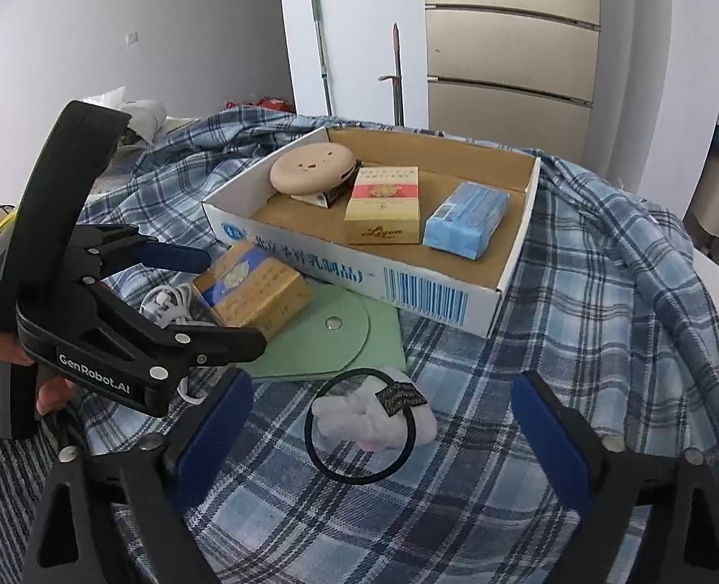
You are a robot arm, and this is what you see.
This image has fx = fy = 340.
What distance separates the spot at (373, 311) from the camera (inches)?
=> It's about 8.1 in away.
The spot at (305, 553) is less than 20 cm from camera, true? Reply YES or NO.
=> YES
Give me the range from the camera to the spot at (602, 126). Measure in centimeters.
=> Around 107.4 cm.
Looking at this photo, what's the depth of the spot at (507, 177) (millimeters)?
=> I'd estimate 285 mm.
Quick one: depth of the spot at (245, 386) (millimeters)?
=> About 100 mm.
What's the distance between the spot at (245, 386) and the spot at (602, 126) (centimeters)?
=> Roughly 168.1 cm.
